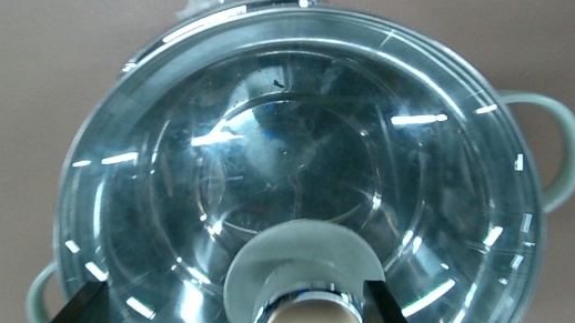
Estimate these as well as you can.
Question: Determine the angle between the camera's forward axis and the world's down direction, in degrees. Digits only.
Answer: 19

